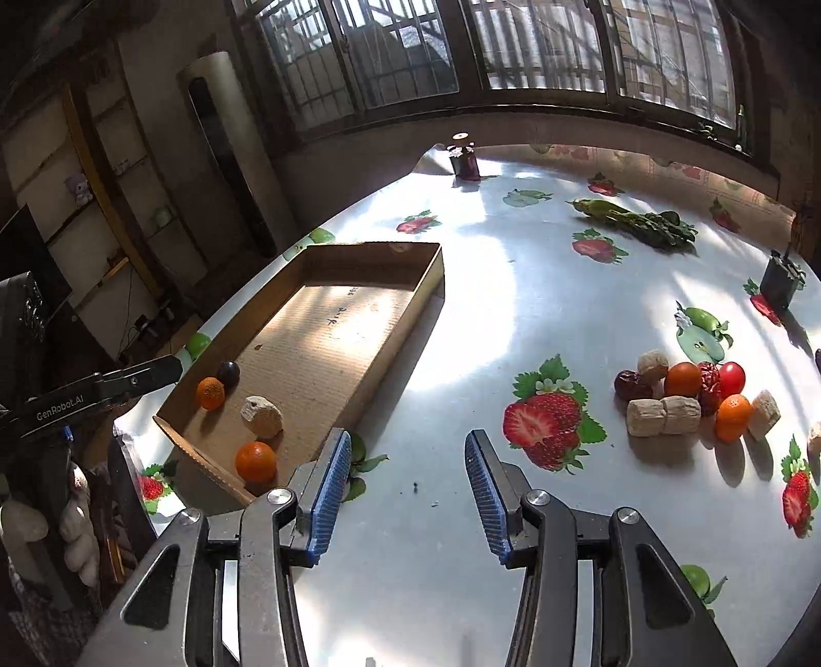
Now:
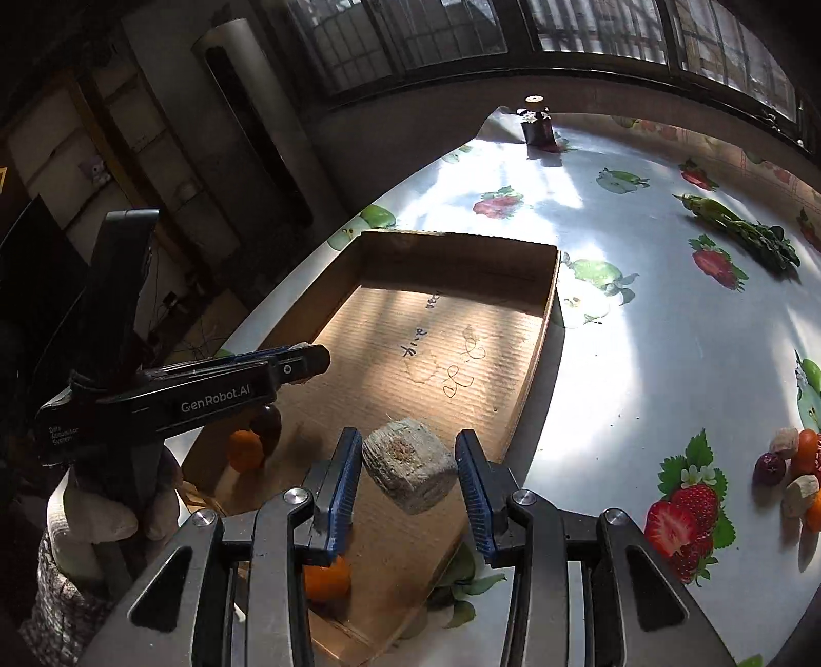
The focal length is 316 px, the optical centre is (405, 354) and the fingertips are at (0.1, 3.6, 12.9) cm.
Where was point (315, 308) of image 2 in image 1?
[269, 300]
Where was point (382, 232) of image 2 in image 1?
[321, 245]
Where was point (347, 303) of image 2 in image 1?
[294, 297]
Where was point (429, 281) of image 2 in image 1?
[353, 279]
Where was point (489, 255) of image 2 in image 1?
[394, 255]
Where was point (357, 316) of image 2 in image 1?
[300, 305]
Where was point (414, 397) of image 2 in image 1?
[332, 347]
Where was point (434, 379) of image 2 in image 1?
[347, 336]
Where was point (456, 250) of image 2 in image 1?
[373, 254]
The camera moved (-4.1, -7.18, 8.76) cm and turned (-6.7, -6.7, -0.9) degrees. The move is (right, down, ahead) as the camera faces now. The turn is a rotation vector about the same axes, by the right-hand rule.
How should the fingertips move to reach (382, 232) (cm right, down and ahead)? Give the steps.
Match in image 1: (321, 245)
Lens distortion: too large to triangulate
Depth ~ 29.8 cm
Right of the camera ~ -2.3 cm
Down from the camera ~ -12.2 cm
Offset = (right, down, depth) - fingertips = (-2.3, -12.2, 29.8) - (0.1, 3.6, 12.9) = (-2.4, -15.8, 16.9) cm
Between the fingers? no
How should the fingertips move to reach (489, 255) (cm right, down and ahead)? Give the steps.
Match in image 1: (394, 255)
Lens distortion: too large to triangulate
Depth ~ 25.1 cm
Right of the camera ~ 7.1 cm
Down from the camera ~ -8.3 cm
Offset = (right, down, depth) - fingertips = (7.1, -8.3, 25.1) - (0.1, 3.6, 12.9) = (7.0, -11.9, 12.2) cm
Between the fingers? no
